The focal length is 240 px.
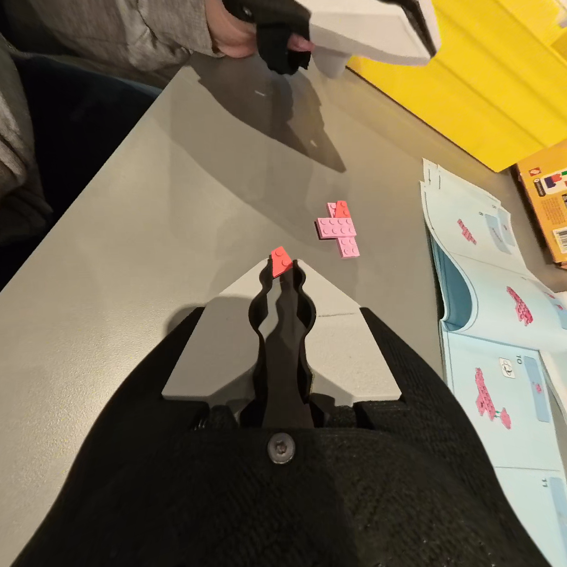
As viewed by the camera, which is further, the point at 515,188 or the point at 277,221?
the point at 515,188

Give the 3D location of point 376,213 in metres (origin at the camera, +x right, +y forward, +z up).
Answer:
(0.084, 0.217, 0.064)

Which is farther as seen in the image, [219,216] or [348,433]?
[219,216]

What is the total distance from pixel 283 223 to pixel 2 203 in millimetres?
191

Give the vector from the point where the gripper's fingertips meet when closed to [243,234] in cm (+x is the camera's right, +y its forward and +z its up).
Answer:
(-2.7, 0.8, 2.0)

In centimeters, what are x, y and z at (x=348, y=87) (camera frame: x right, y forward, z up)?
(7.3, 26.6, 21.9)

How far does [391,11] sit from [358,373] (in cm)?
16.4

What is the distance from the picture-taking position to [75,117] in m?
0.23

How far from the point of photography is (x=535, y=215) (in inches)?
12.41

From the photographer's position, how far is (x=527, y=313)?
19.5 centimetres

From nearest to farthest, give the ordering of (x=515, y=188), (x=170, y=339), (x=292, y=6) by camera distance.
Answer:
(x=170, y=339), (x=292, y=6), (x=515, y=188)

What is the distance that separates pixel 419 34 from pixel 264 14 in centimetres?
8.0

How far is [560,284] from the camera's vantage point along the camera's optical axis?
298 millimetres

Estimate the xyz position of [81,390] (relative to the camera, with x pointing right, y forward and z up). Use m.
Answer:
(-0.091, 0.107, -0.048)

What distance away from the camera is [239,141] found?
185 millimetres

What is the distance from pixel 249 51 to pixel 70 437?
0.962 feet

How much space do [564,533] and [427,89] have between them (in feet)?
1.38

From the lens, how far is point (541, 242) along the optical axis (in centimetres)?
31.6

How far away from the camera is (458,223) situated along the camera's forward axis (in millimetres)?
257

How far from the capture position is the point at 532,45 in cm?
21.4

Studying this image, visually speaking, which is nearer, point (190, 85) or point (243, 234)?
point (243, 234)

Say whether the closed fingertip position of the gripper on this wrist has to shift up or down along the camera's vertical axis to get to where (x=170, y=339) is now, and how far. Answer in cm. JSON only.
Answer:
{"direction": "down", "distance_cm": 3.3}

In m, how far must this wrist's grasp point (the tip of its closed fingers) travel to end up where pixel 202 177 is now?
0.08

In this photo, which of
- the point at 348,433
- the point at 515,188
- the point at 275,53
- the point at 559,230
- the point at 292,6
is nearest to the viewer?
the point at 348,433

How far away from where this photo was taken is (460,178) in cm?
29.1

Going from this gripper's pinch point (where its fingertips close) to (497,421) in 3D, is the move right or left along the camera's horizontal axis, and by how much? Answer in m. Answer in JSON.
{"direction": "right", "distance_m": 0.170}

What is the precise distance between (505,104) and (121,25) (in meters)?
0.38
